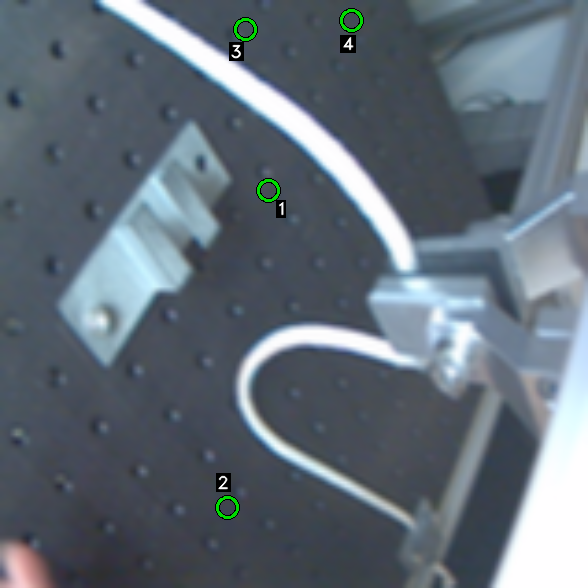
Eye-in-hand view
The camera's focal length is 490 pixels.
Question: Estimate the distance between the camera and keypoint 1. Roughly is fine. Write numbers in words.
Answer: twenty-five centimetres

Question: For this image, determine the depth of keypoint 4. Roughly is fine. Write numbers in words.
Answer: twenty-eight centimetres

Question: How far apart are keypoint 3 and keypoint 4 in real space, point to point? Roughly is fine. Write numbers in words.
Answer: eight centimetres

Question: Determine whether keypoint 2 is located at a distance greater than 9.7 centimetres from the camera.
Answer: yes

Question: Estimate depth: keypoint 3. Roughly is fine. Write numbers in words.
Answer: twenty-four centimetres

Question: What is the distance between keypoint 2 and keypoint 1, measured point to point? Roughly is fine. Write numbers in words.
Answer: twelve centimetres

